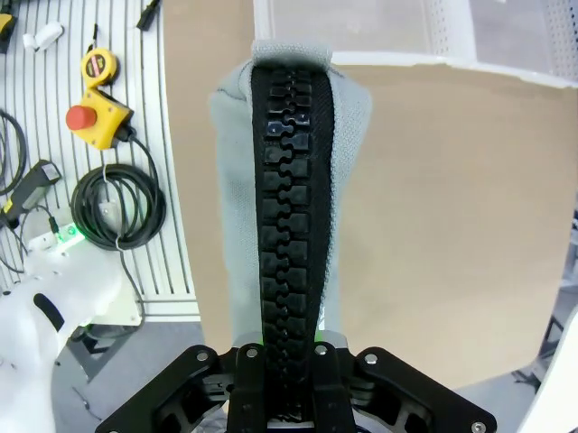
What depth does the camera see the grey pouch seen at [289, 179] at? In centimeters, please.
Approx. 9.2cm
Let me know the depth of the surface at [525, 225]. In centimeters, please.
Approx. 39.5cm
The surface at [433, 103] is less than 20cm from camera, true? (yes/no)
No
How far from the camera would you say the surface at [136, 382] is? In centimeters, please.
Approx. 154.9cm
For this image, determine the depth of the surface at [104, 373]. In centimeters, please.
Approx. 153.1cm
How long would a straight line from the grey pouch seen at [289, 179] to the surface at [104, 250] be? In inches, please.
Approx. 20.5in
